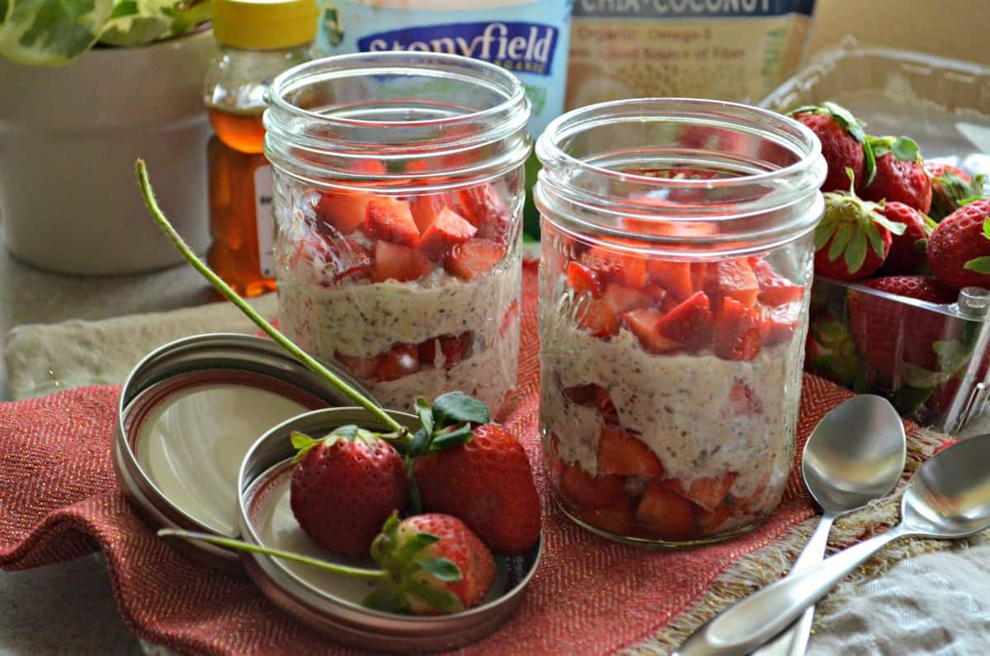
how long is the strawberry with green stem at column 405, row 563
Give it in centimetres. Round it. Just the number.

10

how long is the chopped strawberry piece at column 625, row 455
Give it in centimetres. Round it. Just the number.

2

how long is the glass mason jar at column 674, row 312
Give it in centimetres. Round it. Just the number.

14

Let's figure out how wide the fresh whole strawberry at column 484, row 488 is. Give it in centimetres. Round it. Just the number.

4

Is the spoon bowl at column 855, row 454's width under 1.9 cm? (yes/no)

No

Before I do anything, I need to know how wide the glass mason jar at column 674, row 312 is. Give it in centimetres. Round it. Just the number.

8

